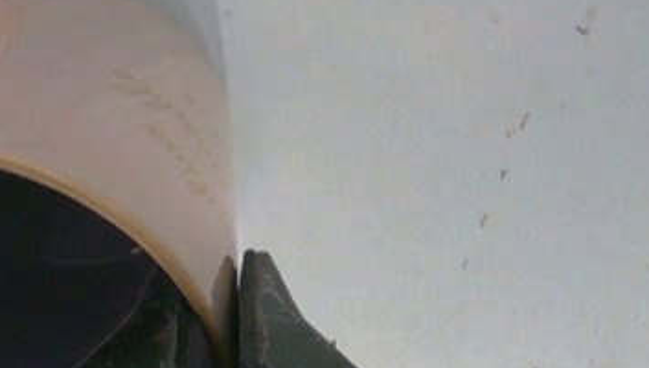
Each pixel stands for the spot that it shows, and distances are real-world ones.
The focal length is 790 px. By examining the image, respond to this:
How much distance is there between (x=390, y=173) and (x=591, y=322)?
0.084 meters

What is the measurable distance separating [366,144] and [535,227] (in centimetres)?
5.8

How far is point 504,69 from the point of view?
0.738ft

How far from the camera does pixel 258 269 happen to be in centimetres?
13.0

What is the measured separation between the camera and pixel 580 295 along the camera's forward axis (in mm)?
255

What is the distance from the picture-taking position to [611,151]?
0.780 ft

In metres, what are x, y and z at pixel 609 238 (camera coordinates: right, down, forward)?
(0.085, 0.016, 0.248)

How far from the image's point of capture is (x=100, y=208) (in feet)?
0.330

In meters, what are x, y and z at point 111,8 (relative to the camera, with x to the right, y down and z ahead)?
(-0.052, -0.042, 0.185)

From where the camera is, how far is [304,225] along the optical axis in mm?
237

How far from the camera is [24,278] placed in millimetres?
189

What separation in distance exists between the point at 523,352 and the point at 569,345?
0.57 inches

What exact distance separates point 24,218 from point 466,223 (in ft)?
0.417

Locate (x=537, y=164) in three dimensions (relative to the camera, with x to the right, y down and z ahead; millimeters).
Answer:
(61, -6, 237)

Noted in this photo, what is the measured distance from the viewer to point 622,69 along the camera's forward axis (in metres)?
0.228

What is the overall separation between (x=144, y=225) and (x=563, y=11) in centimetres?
15.6

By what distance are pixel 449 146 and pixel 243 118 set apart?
0.060 meters

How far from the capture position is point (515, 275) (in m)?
0.250
